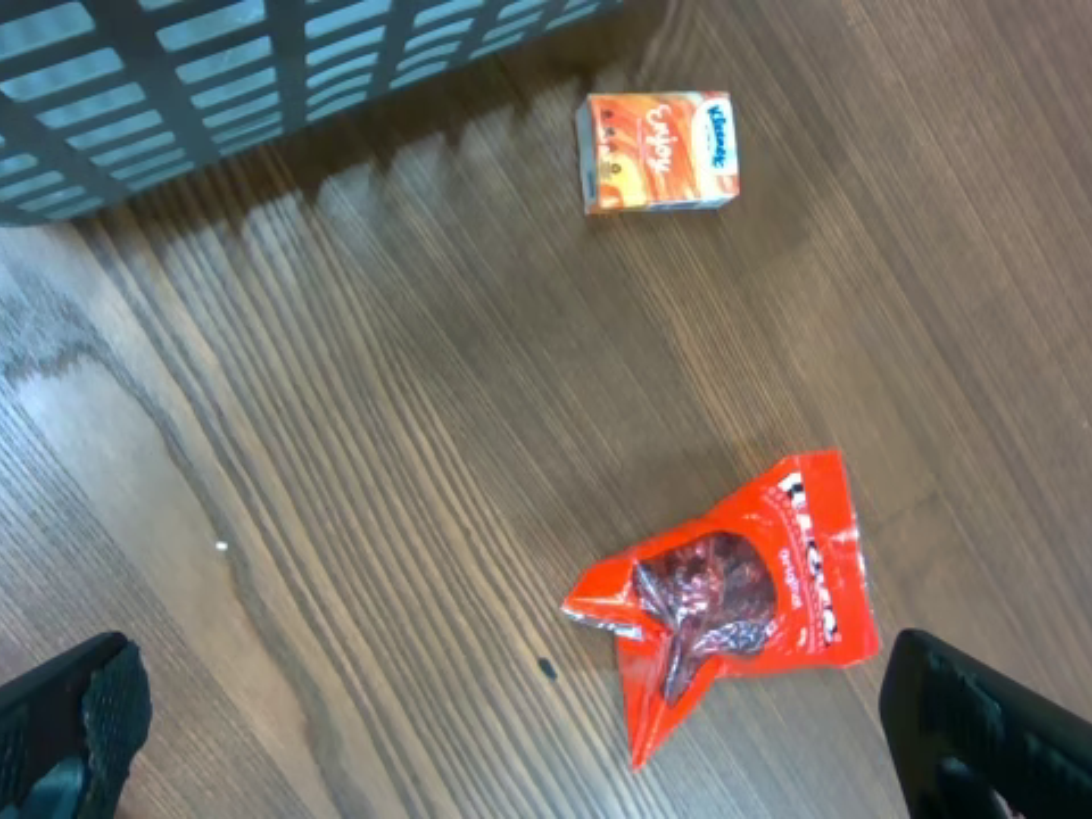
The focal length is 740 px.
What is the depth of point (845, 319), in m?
0.402
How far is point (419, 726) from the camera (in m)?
0.354
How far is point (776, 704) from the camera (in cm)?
39.5
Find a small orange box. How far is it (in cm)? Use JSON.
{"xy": [658, 137], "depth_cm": 34.6}
